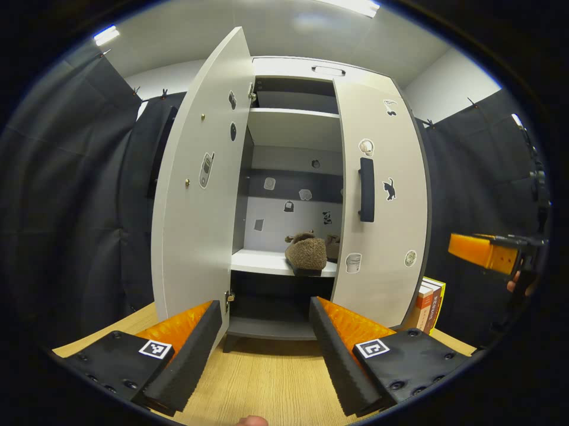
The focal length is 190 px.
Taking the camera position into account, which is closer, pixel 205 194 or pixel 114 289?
pixel 205 194

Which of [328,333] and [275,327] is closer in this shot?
[328,333]

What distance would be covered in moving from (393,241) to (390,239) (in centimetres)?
1.1

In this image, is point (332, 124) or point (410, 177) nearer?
point (410, 177)

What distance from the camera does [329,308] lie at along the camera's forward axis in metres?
0.122

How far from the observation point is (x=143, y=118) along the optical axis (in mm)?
750

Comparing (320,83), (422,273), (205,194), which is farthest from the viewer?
(320,83)

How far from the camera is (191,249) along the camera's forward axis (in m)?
0.205

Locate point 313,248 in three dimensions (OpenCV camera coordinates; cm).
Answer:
(5.7, 7.9, 36.1)

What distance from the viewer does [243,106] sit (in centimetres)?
38.2

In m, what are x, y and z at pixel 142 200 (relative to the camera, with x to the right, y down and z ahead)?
(-0.700, -0.074, 0.750)

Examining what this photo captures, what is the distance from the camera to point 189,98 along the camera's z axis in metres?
0.157

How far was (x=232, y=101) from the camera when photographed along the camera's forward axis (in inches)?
11.54

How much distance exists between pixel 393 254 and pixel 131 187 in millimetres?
1077

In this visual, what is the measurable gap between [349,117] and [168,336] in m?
0.525

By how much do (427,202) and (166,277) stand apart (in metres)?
0.540

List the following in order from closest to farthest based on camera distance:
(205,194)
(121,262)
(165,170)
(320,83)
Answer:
(165,170) < (205,194) < (320,83) < (121,262)

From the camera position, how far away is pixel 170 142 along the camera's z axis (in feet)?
0.498

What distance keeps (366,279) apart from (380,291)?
0.055 m

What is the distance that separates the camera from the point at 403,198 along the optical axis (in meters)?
0.375

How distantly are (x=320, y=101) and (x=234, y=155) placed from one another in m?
0.462

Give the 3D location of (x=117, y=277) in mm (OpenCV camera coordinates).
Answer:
(-796, 356, 593)

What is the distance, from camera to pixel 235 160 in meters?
0.381
